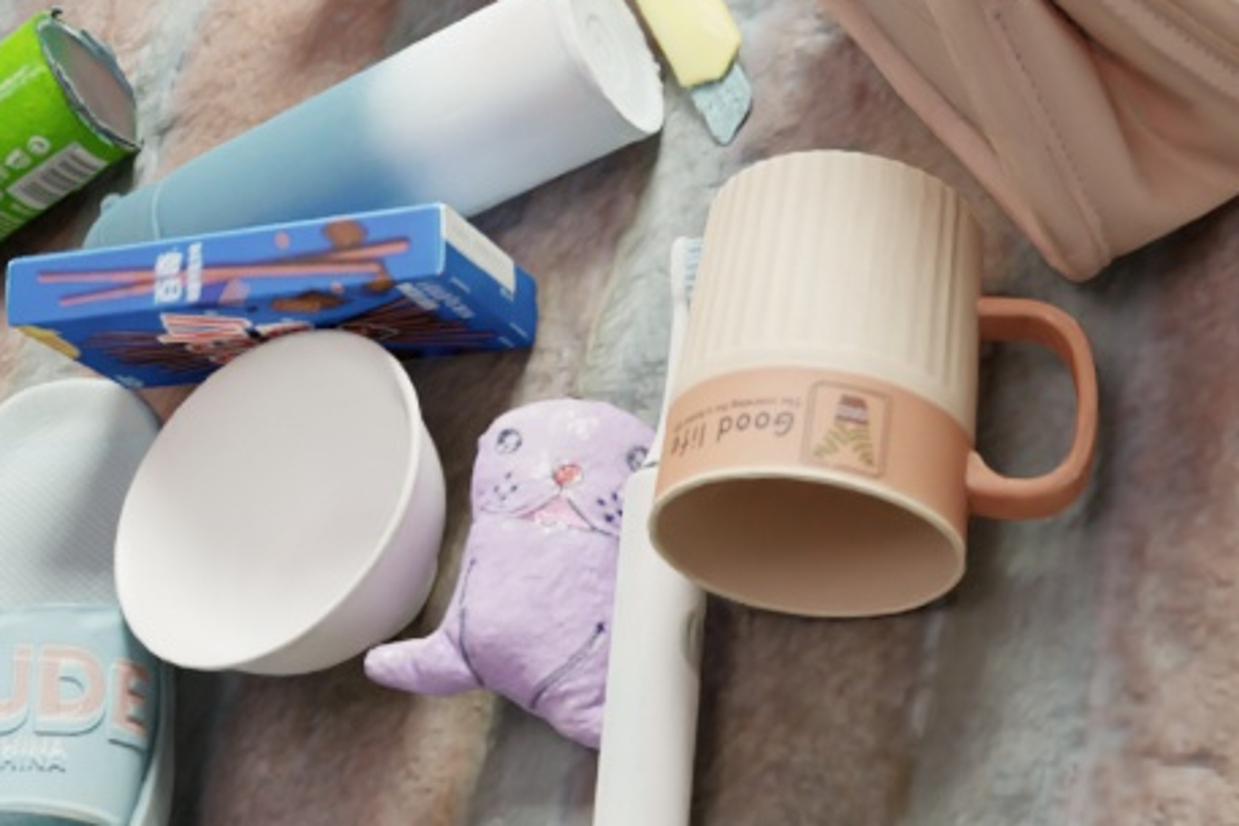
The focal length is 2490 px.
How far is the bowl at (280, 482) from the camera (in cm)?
79.5
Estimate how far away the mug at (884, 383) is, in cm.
68.6
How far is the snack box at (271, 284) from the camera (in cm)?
82.6
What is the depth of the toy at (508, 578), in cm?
74.4
